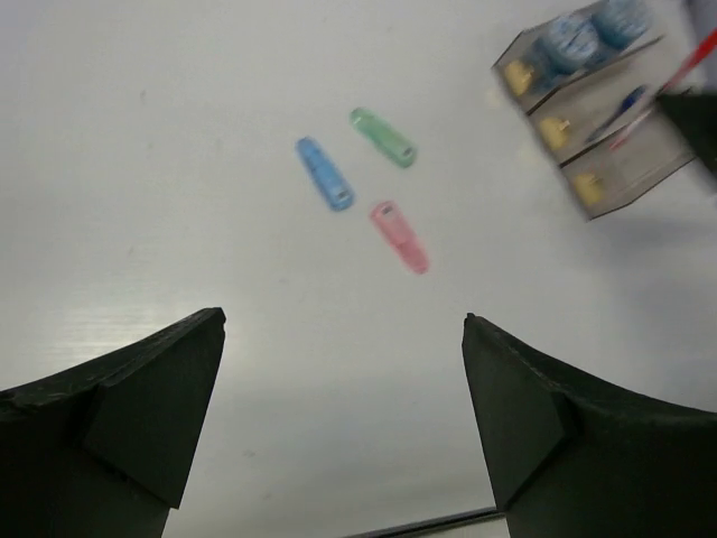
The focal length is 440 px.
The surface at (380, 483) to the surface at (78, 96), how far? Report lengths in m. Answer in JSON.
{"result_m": 0.46}

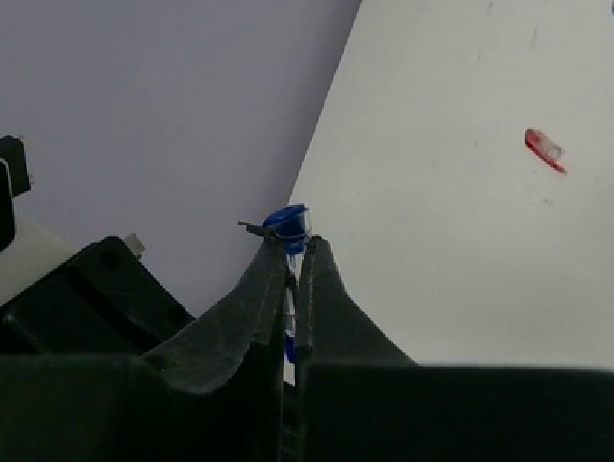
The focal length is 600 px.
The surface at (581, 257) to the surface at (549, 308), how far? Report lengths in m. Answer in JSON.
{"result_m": 0.04}

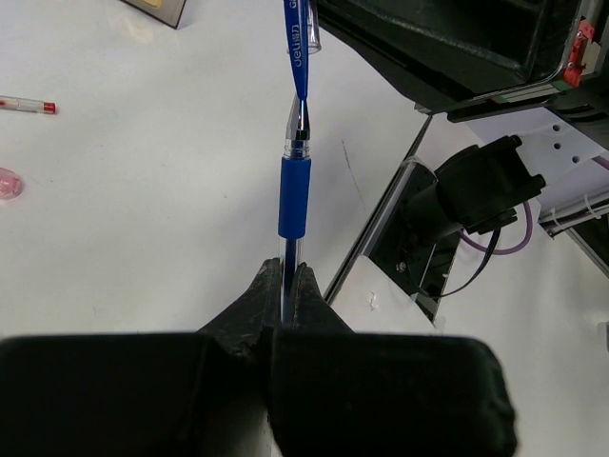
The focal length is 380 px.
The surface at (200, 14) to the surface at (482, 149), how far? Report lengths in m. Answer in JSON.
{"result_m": 0.35}

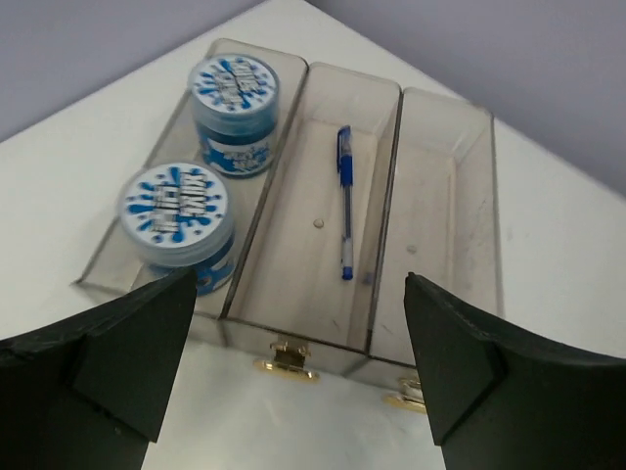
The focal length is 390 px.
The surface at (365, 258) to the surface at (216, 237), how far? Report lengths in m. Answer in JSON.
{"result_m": 0.13}

